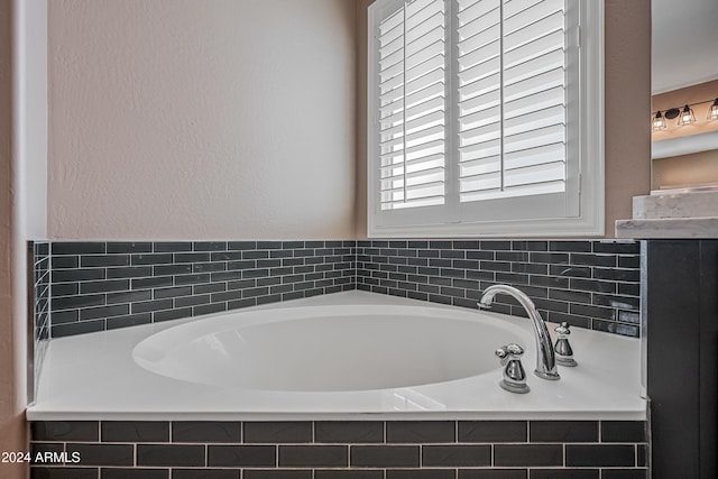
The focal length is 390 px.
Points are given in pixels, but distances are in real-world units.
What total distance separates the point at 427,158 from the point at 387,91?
522 millimetres

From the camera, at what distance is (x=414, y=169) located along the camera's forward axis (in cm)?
206

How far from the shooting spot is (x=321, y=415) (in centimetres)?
77

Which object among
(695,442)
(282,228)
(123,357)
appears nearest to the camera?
(695,442)

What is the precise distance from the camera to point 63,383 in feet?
3.06

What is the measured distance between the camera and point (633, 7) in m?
1.34

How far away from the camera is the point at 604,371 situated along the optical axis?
100cm

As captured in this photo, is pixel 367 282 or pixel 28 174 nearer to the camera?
pixel 28 174

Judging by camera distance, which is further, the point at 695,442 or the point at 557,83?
the point at 557,83

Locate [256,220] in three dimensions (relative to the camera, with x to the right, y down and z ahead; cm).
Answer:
(-51, -10, 193)

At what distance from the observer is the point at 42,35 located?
126cm

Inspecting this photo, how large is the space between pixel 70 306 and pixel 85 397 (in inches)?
29.9

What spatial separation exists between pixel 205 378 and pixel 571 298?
4.67 feet

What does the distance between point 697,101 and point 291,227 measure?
1688 millimetres

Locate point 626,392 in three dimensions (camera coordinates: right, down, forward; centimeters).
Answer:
(59, 34, 86)

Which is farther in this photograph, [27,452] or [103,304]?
[103,304]

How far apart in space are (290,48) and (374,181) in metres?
0.84

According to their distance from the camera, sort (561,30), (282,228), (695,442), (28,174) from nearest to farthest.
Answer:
(695,442), (28,174), (561,30), (282,228)

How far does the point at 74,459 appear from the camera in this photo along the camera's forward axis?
0.77m

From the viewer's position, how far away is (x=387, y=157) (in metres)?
2.23

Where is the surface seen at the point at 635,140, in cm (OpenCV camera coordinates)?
(95, -34, 133)

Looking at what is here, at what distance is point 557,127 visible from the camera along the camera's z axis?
4.88 feet

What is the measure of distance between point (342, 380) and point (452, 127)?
1.31 meters
